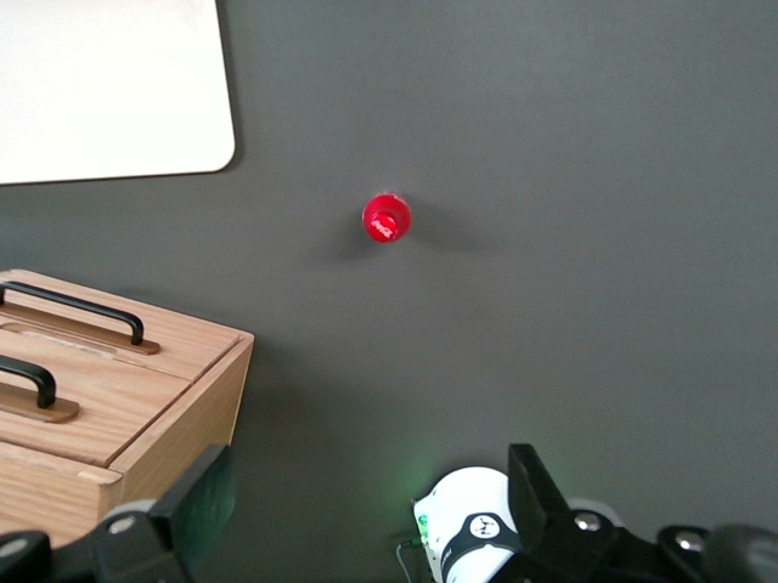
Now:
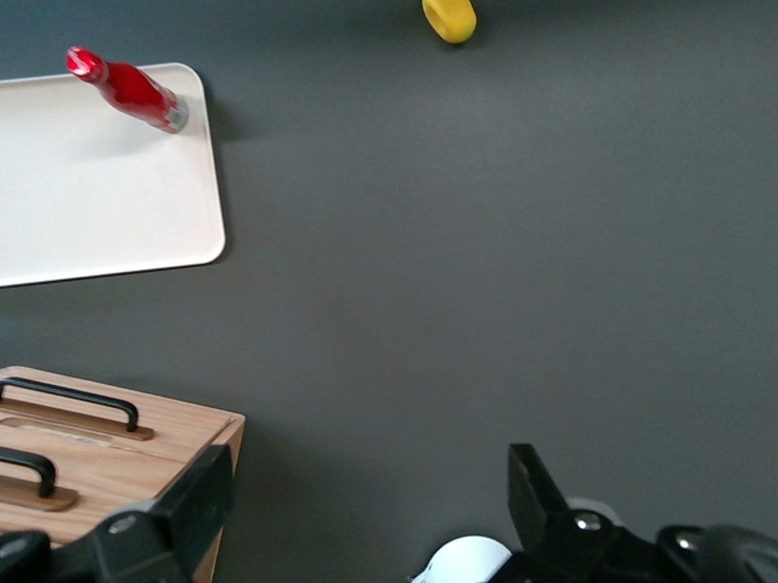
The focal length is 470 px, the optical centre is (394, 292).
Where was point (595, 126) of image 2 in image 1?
[664, 33]
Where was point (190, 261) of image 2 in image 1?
[197, 169]
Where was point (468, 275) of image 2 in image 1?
[499, 200]
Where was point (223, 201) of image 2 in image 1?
[232, 100]
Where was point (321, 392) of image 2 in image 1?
[333, 316]
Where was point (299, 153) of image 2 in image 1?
[319, 48]
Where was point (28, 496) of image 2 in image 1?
[27, 405]
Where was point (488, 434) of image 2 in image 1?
[503, 369]
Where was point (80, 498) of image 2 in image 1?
[82, 411]
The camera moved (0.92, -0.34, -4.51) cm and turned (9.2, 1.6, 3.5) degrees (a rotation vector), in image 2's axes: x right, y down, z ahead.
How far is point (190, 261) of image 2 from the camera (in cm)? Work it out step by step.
Match in image 1: (197, 169)
Lens distortion: small
Without the rotation = (197, 169) rotated by (-9.2, -1.6, -3.5) degrees = (182, 258)
Disparity in x = 182 - 190 = -8 px, too small to triangulate
Depth: about 64.5 cm
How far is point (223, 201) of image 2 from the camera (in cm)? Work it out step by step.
Match in image 1: (232, 100)
Lens distortion: small
Without the rotation = (232, 100) rotated by (-9.2, -1.6, -3.5) degrees = (217, 192)
Disparity in y = 192 - 201 = -9 px, too small to triangulate
Depth: about 64.0 cm
